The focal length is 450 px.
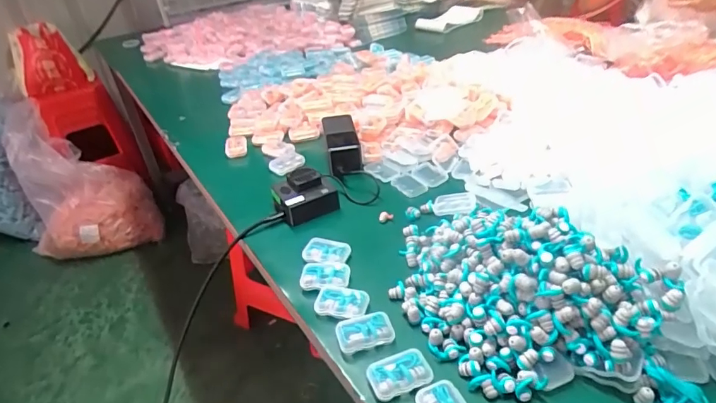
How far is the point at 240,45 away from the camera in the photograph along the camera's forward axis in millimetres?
1381

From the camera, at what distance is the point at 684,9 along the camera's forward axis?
986 mm

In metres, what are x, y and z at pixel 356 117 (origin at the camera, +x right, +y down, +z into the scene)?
(-0.003, -0.152, 0.824)

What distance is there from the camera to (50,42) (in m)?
2.006

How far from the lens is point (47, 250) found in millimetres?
1919

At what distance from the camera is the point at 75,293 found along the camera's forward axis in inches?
68.29

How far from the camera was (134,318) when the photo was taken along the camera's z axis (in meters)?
1.580

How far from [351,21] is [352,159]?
74.5 cm

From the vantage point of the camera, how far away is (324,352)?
0.458m

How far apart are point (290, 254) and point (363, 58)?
649 millimetres

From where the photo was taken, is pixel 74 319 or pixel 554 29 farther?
pixel 74 319

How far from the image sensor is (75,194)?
6.053 feet

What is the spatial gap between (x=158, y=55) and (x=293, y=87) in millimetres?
745

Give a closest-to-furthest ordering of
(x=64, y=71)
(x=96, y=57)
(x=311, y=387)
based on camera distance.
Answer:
(x=311, y=387) → (x=64, y=71) → (x=96, y=57)

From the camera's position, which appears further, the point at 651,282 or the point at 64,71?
the point at 64,71

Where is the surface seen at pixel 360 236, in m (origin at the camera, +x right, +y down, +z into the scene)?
(0.003, 0.048, 0.628)

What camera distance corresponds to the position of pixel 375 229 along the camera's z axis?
2.051 feet

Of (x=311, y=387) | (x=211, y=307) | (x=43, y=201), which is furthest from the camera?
(x=43, y=201)

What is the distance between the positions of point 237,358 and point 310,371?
9.63 inches

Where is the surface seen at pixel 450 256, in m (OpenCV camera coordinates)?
(0.100, 0.059, 0.491)

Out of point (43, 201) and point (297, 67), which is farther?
point (43, 201)

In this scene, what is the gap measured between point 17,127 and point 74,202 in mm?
481

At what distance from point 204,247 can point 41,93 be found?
1070 mm
